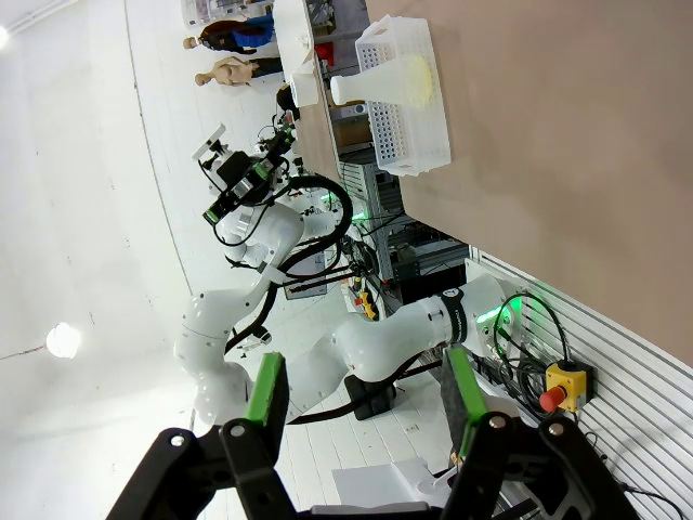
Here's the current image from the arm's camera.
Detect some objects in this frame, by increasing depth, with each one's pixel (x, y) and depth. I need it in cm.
- white plastic bottle: [407, 79], 60.3 cm
- white plastic basket: [413, 116], 62.6 cm

